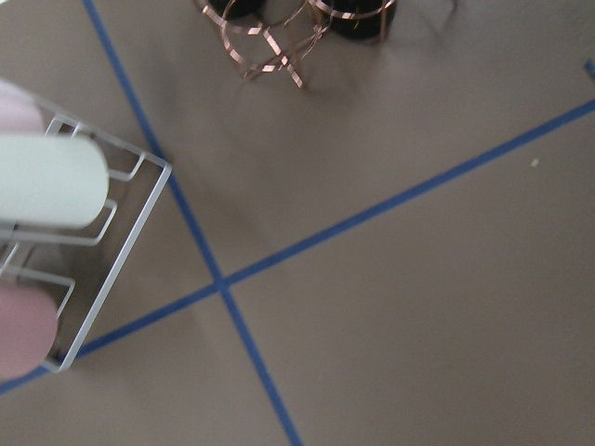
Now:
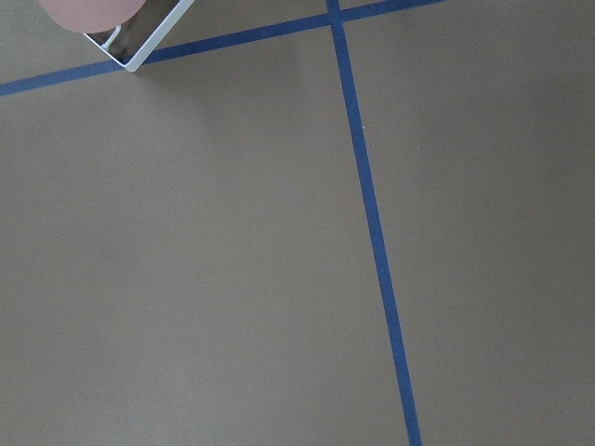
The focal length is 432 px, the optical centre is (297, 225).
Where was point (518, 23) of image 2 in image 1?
[371, 253]
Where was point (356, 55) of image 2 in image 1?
[245, 311]
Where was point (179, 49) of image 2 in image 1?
[102, 340]
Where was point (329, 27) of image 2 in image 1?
[218, 293]
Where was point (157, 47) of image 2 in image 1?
[83, 343]
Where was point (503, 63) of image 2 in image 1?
[368, 289]
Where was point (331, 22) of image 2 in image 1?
[219, 289]
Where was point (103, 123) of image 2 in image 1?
[52, 416]
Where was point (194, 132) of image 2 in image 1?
[127, 408]
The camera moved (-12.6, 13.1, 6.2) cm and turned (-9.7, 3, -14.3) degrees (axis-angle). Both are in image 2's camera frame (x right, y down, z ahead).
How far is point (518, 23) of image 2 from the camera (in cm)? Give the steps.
Match in image 1: (371, 253)
Lens distortion: small
Corrected for the turn = (371, 253) rotated by (9.7, -3, 14.3) degrees = (348, 195)
Disparity in y = 195 - 23 = 172 px
Pixels from centre = 195 - 225 = -30 px
Depth = (focal length × move down - pixels from centre × move ahead) / disparity = (432 × 13.1 - (-30) × 6.2) / 172 = (5659.2 - (-186)) / 172 = 5845.2 / 172 = 34.0 cm
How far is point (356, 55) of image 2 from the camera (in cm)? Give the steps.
Match in image 1: (245, 311)
Lens distortion: small
Corrected for the turn = (245, 311) rotated by (9.7, -3, 14.3) degrees = (213, 220)
Disparity in y = 220 - 55 = 165 px
Pixels from centre = 220 - 225 = -5 px
Depth = (focal length × move down - pixels from centre × move ahead) / disparity = (432 × 13.1 - (-5) × 6.2) / 165 = (5659.2 - (-31)) / 165 = 5690.2 / 165 = 34.5 cm
